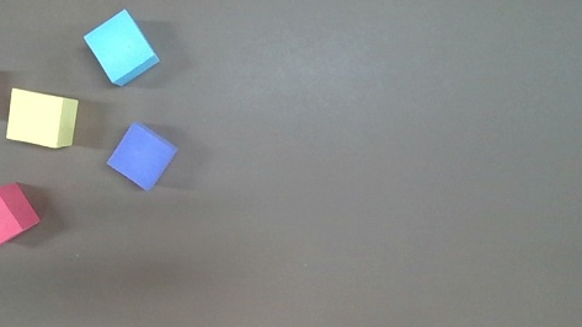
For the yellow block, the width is 8 cm.
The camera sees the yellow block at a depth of 56 cm.
